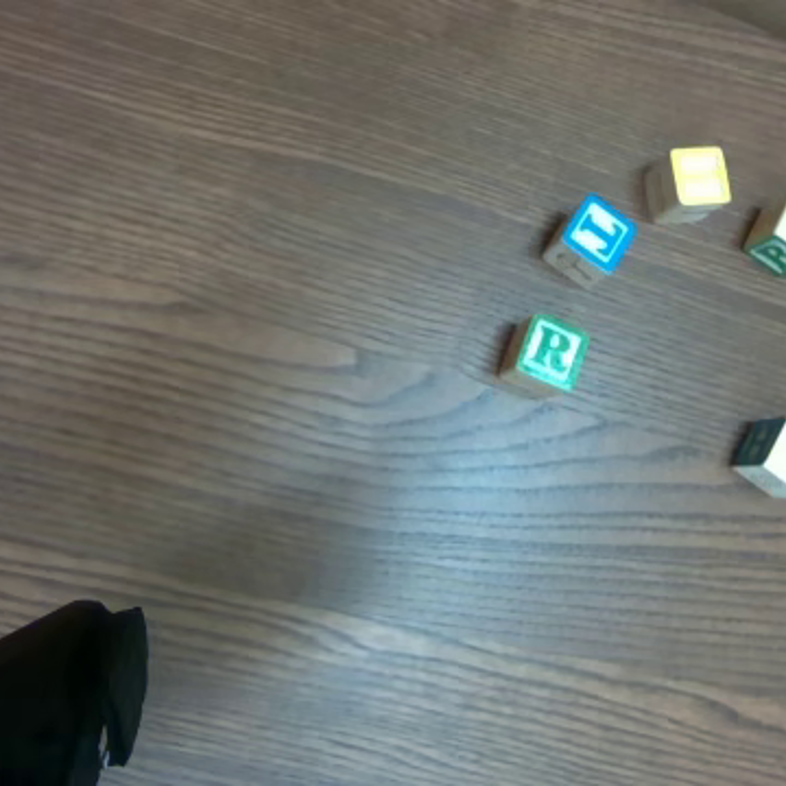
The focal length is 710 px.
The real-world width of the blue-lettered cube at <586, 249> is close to 1.3 inches.
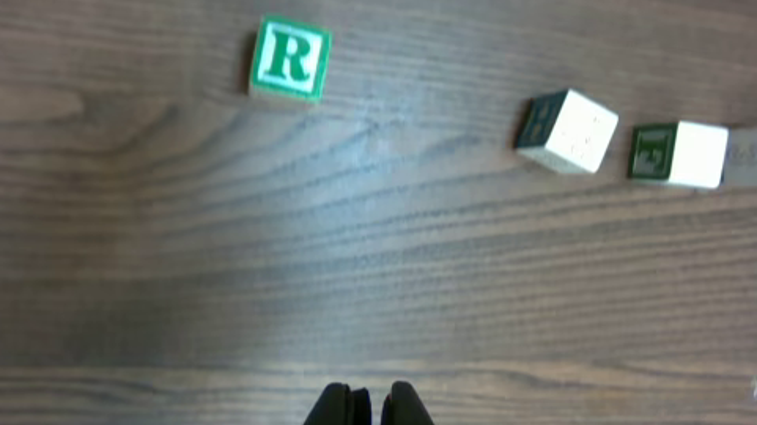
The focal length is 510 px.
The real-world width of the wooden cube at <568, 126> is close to 1.6 inches.
